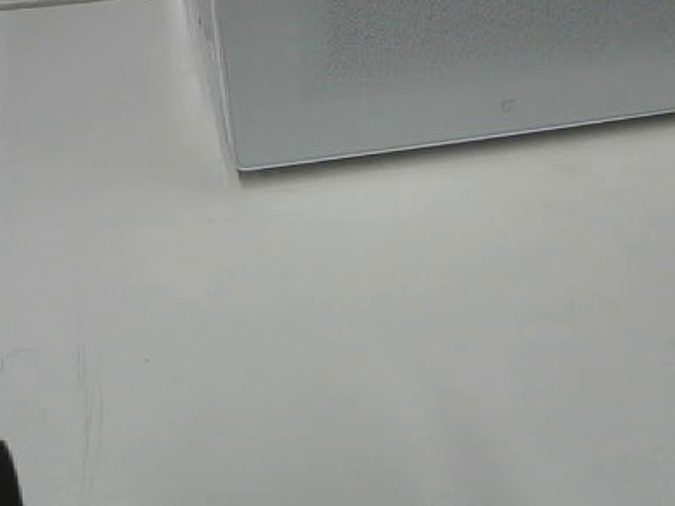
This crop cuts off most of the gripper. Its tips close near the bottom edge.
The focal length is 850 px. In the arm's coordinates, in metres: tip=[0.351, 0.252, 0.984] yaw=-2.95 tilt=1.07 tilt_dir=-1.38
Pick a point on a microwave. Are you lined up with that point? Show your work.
Microwave: pixel (509, 16)
Spot straight below the gripper: below the picture
Error right in the picture ≈ 0.087 m
Error up in the picture ≈ 0.378 m
Picture right, in the arm's axes = (cos(yaw), sin(yaw)) = (cos(-2.95), sin(-2.95)) = (-0.982, -0.190)
Picture up, in the arm's axes = (-sin(yaw), cos(yaw)) = (0.190, -0.982)
Move = error right * picture right + error up * picture up = 0.087 * (-0.982, -0.190) + 0.378 * (0.190, -0.982) = (-0.014, -0.388) m
New position = tip + move = (0.351, 0.252) + (-0.014, -0.388) = (0.337, -0.136) m
Length of the move = sqrt((-0.014)^2 + (-0.388)^2) = 0.388 m
Lined up (within 0.02 m)? 0.388 >= 0.02, so no
